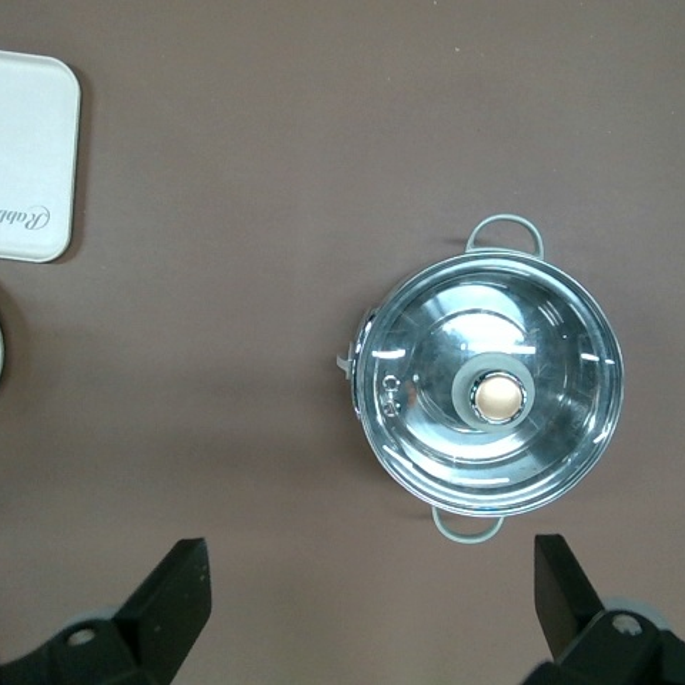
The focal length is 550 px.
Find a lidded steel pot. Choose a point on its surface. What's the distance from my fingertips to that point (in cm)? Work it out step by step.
Where the fingertips would meet: pixel (372, 545), depth ~ 16.4 cm
Lidded steel pot: pixel (491, 394), depth ~ 44.6 cm
Forward = object depth - fingertip depth = 44.6 - 16.4 = 28.2 cm
Right of the fingertips ~ 7.8 cm
Down from the fingertips ~ -2.0 cm
Distance = sqrt(forward**2 + right**2 + down**2) = sqrt(28.2**2 + 7.8**2 + (-2.0)**2) = 29.3 cm
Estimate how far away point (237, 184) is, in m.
0.611
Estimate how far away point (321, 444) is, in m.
0.637
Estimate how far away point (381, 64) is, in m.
0.601
